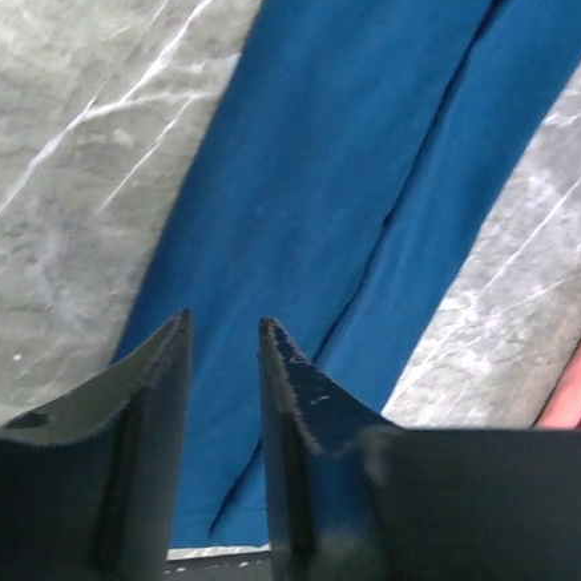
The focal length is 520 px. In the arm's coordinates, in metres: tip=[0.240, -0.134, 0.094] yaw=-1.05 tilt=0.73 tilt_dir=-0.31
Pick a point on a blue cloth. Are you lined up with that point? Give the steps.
Blue cloth: at (402, 69)
Spot straight below the gripper: (119, 238)
Gap right in the image ≈ 0.142 m
Gap up in the image ≈ 0.063 m
Image right, in the arm's axes = (cos(yaw), sin(yaw)) = (cos(-1.05), sin(-1.05)) = (0.498, -0.867)
Image up, in the arm's axes = (-sin(yaw), cos(yaw)) = (0.867, 0.498)
Move = gap right × image right + gap up × image up = 0.142 × (0.498, -0.867) + 0.063 × (0.867, 0.498) = (0.125, -0.092) m
Goal = tip + move = (0.240, -0.134) + (0.125, -0.092) = (0.365, -0.226) m
Distance to move = √(0.125² + (-0.092)²) = 0.155 m
Lined up (within 0.02 m)? 0.155 ≥ 0.02, so no
